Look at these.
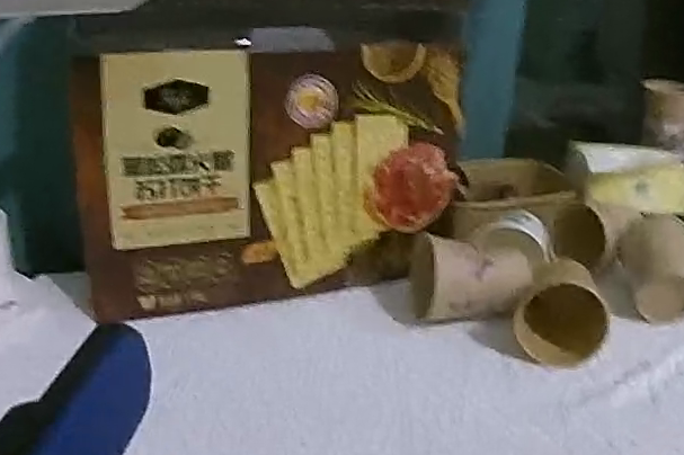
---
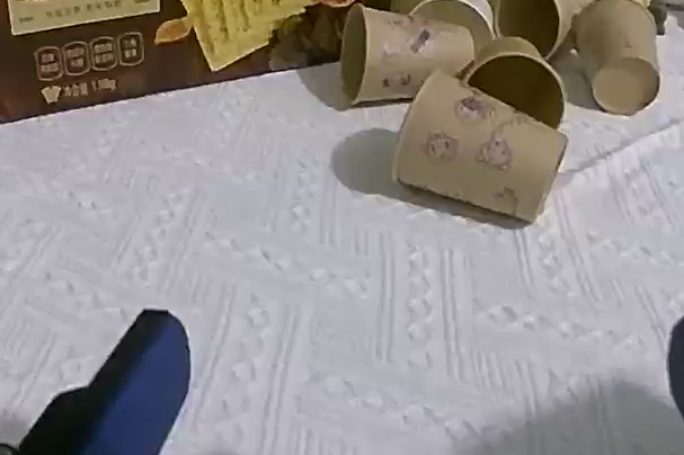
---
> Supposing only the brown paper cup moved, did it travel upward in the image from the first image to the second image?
yes
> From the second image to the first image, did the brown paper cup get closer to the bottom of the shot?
yes
